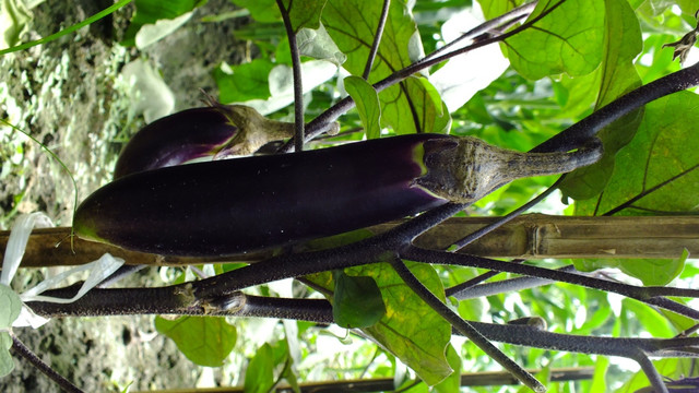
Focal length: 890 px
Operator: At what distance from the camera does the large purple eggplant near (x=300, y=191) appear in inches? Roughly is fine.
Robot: About 18 inches
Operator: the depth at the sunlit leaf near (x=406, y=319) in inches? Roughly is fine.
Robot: About 21 inches
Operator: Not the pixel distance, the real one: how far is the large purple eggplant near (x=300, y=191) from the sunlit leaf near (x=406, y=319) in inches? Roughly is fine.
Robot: About 4 inches
